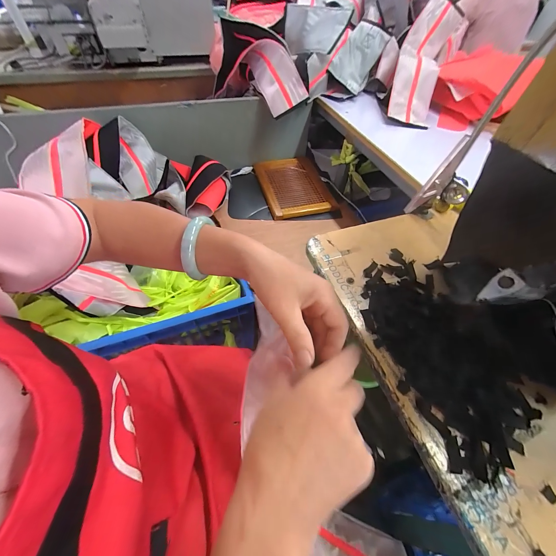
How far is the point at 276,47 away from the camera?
765 mm

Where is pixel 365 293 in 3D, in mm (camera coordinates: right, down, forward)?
(136, 24, 379)

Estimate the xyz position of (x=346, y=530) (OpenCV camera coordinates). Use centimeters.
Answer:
(11.0, 40.6, 38.9)

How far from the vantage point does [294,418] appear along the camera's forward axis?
167 millimetres

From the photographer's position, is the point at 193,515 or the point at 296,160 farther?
the point at 296,160

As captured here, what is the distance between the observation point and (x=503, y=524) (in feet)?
0.762

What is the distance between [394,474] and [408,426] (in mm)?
685

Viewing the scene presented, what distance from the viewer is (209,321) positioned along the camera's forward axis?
65.2cm

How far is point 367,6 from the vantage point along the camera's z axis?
101.1cm

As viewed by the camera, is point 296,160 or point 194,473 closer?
point 194,473

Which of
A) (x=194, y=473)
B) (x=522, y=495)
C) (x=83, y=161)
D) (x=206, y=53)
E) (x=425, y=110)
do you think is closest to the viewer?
(x=522, y=495)

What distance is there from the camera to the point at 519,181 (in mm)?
285

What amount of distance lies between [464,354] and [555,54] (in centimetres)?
30.1

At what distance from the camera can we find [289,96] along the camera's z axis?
2.554 ft

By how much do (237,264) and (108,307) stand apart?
21.67 inches

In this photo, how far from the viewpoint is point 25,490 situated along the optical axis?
132 millimetres

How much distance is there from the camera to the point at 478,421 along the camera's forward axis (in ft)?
0.920

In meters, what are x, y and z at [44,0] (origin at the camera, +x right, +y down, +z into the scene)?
(-0.943, -1.123, 0.980)

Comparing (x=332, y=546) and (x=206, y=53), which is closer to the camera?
(x=332, y=546)

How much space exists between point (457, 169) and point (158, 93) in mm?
1059

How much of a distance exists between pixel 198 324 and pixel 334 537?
1.596 ft

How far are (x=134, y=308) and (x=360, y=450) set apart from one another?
2.221ft

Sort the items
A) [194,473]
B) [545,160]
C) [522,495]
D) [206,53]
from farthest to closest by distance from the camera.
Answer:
[206,53], [194,473], [522,495], [545,160]
